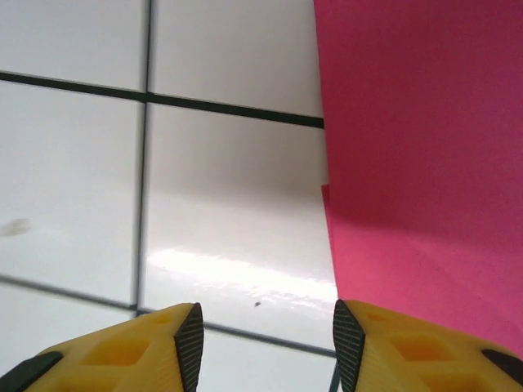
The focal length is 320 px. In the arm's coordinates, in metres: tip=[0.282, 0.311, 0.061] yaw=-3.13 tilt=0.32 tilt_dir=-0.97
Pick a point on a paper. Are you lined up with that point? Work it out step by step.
Paper: pixel (409, 122)
Where the gripper would land: (286, 258)
Offset right in the image: about 0.046 m
Offset up in the image: about 0.055 m
Image right, in the arm's axes = (cos(yaw), sin(yaw)) = (cos(-3.13), sin(-3.13)) = (-1.000, -0.012)
Image up, in the arm's axes = (-sin(yaw), cos(yaw)) = (0.012, -1.000)
Move = offset right * image right + offset up * image up = 0.046 * (-1.000, -0.012) + 0.055 * (0.012, -1.000) = (-0.045, -0.056) m
Goal = tip + move = (0.282, 0.311) + (-0.045, -0.056) = (0.237, 0.255) m
Distance to move = sqrt((-0.045)^2 + (-0.056)^2) = 0.072 m
Lined up (within 0.02 m)? 0.072 >= 0.02, so no
